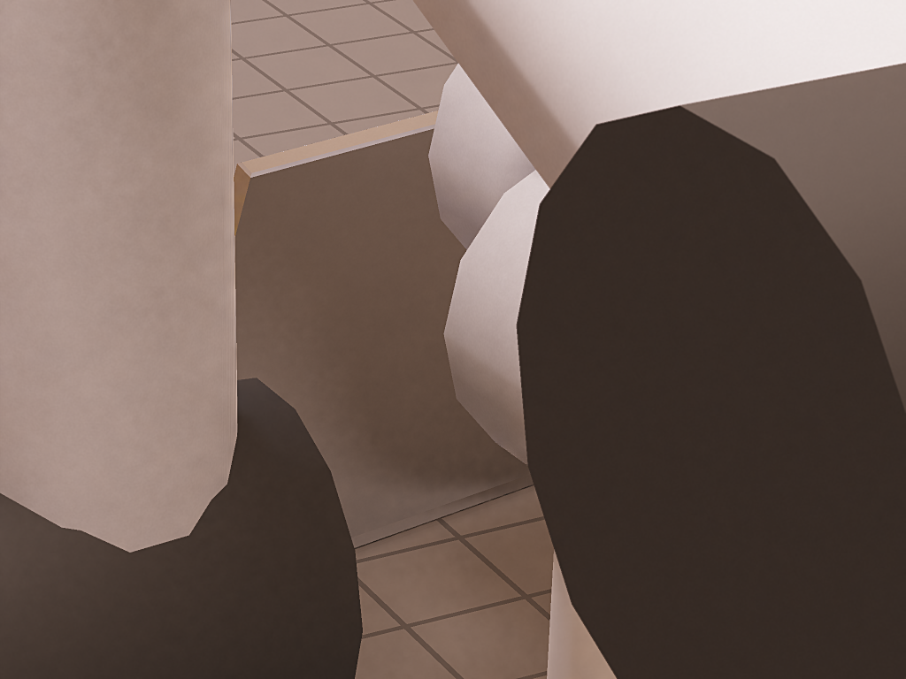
| camera depth of pixel (344, 476) | 1.27 m |
| Distance (pixel (429, 507), pixel (233, 255)) | 0.39 m |
| pixel (61, 537) vs pixel (447, 294) farther | Pixel (447, 294) |
| pixel (454, 267) → pixel (427, 475) length | 0.12 m |
